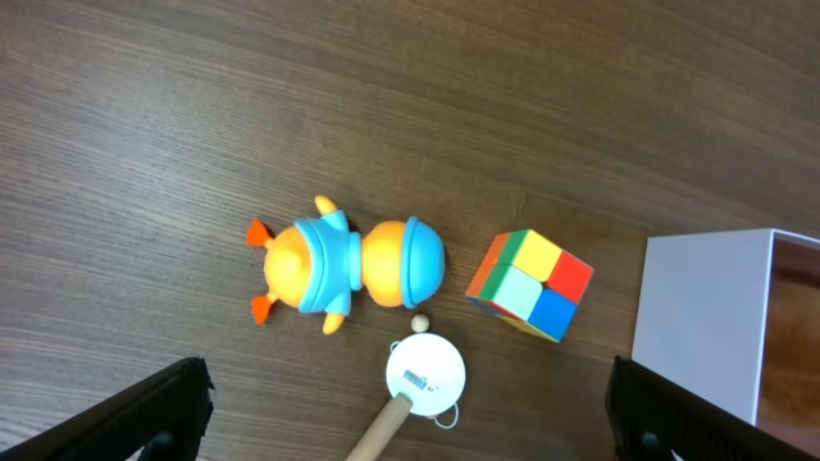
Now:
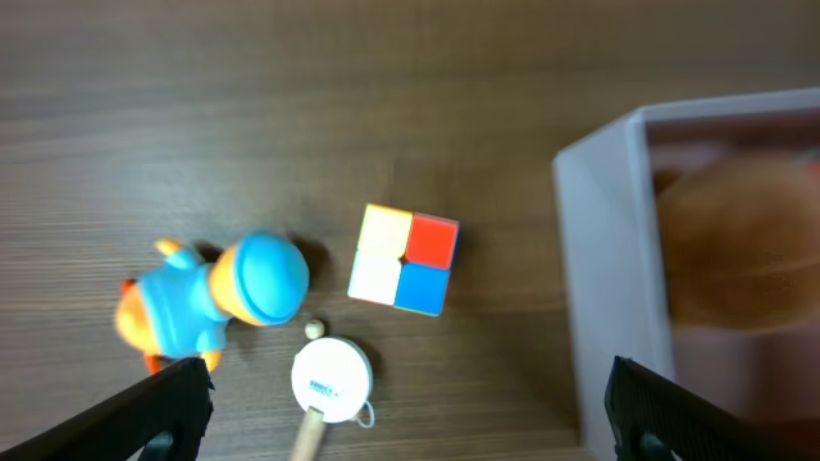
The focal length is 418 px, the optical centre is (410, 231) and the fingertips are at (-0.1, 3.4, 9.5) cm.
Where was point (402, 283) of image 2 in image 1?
[539, 305]
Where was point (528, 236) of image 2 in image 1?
[611, 297]
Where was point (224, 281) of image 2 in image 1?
[385, 253]
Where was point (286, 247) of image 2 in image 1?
[439, 241]
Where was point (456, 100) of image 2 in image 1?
[586, 164]
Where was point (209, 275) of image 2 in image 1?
[362, 244]
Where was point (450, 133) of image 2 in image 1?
[574, 189]
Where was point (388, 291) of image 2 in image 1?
[527, 308]
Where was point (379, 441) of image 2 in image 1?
[440, 444]
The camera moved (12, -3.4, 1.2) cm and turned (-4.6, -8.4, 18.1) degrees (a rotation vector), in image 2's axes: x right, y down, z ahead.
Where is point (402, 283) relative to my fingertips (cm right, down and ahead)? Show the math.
Match in image 1: (539, 305)
Lens distortion: small
Without the rotation = (539, 305) rotated by (4.6, 8.4, -18.1) degrees = (620, 219)
Shift in x = 620 - 402 = 218 px
Pixels from centre = 620 - 410 = 210 px
Depth = (focal length * move right - pixels from centre * move ahead) / shift = (418 * 12 - 210 * 1.2) / 218 = (5016 - 252) / 218 = 4764 / 218 = 21.9 cm
Right of the camera = (x - centre x) * depth / focal length = (402 - 410) * 21.9 / 418 = -0.4 cm
Down from the camera = (y - centre y) * depth / focal length = (283 - 231) * 21.9 / 418 = 2.7 cm
Offset = (right, down, depth) - fingertips = (-0.4, 2.7, 21.9) - (-0.1, 3.4, 9.5) = (-0.3, -0.7, 12.4) cm
Between the fingers? no
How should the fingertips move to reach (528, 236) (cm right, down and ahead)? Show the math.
Match in image 1: (611, 297)
Lens distortion: small
Without the rotation = (611, 297) rotated by (4.6, 8.4, -18.1) degrees = (697, 187)
Shift in x = 697 - 528 = 169 px
Pixels from centre = 697 - 410 = 287 px
Depth = (focal length * move right - pixels from centre * move ahead) / shift = (418 * 12 - 287 * 1.2) / 169 = (5016 - 344.4) / 169 = 4671.6 / 169 = 27.6 cm
Right of the camera = (x - centre x) * depth / focal length = (528 - 410) * 27.6 / 418 = 7.8 cm
Down from the camera = (y - centre y) * depth / focal length = (236 - 231) * 27.6 / 418 = 0.3 cm
Offset = (right, down, depth) - fingertips = (7.8, 0.3, 27.6) - (-0.1, 3.4, 9.5) = (7.9, -3.1, 18.1) cm
Between the fingers? no
